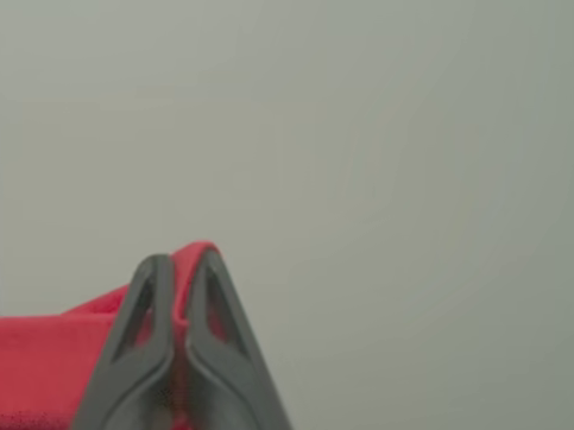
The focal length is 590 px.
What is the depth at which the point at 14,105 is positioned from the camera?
1.728 feet

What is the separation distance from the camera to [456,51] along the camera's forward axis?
534 mm

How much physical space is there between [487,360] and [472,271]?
0.284 feet

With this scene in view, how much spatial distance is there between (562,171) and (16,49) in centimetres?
50.7

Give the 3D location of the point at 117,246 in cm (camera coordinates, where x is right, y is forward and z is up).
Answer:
(-16.8, 56.1, -3.3)

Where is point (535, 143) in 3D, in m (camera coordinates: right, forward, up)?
(0.210, 0.553, 0.063)

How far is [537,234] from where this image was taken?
57.0cm

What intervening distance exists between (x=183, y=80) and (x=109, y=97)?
0.238 feet

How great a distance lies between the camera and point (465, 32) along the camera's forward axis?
530 mm

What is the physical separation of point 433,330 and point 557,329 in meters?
0.108

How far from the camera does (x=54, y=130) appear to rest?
534 mm

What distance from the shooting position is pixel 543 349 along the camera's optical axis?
1.948 feet

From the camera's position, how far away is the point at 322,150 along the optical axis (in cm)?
54.8

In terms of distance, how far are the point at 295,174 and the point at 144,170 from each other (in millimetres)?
142

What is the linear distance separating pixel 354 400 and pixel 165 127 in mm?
319

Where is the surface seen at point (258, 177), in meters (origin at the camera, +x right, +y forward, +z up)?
(-0.029, 0.552, 0.034)

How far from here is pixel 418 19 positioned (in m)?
0.526

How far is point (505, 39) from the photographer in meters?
0.533
